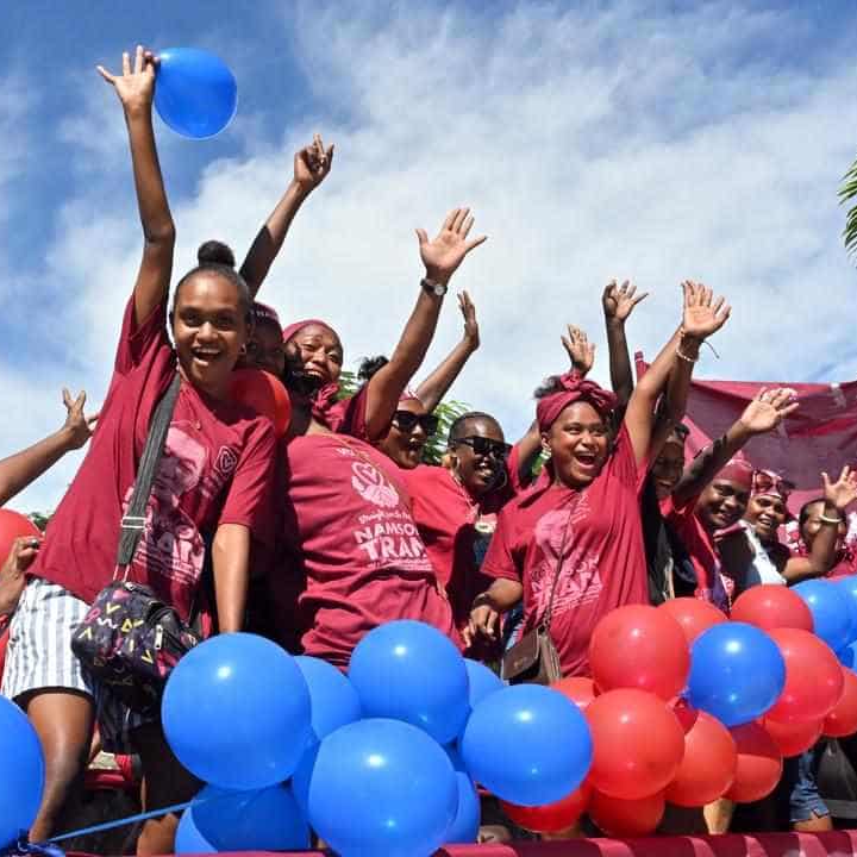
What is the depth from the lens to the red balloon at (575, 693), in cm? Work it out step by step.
Opposite edges: (552, 683), (586, 708)
True size parallel to the image plane ~ 12.1 cm
Size in the image = sqrt((586 - 552)**2 + (708 - 683)**2) = 42 px
Focal length ~ 1030 px
Depth = focal length * true size / size in the image = 1030 * 12.1 / 42 = 296.7 cm
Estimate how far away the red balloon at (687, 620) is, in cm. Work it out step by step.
Opposite edges: (659, 604), (693, 642)
True size parallel to the image plane ~ 15.5 cm
Size in the image = sqrt((693 - 659)**2 + (642 - 604)**2) = 51 px
Depth = focal length * true size / size in the image = 1030 * 15.5 / 51 = 313.0 cm
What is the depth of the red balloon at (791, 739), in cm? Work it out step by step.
Opposite edges: (760, 724), (824, 726)
True size parallel to the image plane ~ 19.2 cm
Size in the image = sqrt((824 - 760)**2 + (726 - 724)**2) = 64 px
Depth = focal length * true size / size in the image = 1030 * 19.2 / 64 = 309.0 cm
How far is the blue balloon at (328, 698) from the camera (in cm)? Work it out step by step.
Opposite edges: (301, 656), (322, 739)
True size parallel to the image plane ~ 19.9 cm
Size in the image = sqrt((322 - 301)**2 + (739 - 656)**2) = 86 px
Depth = focal length * true size / size in the image = 1030 * 19.9 / 86 = 238.3 cm
